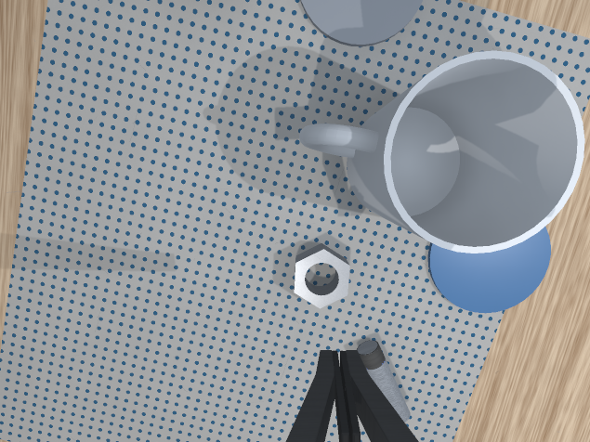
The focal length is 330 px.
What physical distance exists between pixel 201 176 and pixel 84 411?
224mm

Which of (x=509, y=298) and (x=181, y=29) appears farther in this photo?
(x=509, y=298)

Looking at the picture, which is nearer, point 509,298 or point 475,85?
point 475,85

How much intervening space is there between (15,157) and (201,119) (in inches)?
5.63

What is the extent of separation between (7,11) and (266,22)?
0.591 feet

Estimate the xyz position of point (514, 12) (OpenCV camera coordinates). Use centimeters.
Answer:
(14.9, -14.2, 23.2)

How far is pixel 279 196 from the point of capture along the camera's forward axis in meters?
0.25

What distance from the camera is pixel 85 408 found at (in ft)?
0.90

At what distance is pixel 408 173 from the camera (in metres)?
0.24

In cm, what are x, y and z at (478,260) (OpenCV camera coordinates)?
(13.8, 3.0, 25.2)

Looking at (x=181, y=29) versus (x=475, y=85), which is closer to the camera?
(x=475, y=85)

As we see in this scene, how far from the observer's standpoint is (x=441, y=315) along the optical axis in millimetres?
263

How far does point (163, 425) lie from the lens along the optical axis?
27.8cm

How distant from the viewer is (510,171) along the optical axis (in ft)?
0.60

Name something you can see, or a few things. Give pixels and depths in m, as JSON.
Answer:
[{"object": "coaster", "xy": [491, 274], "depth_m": 0.254}, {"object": "mug", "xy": [466, 152], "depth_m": 0.231}, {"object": "nut", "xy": [327, 290], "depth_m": 0.247}, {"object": "battery", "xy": [383, 376], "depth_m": 0.251}]

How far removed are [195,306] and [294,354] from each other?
8.8cm

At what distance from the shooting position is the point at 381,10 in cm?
22.8

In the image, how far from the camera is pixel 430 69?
237 millimetres
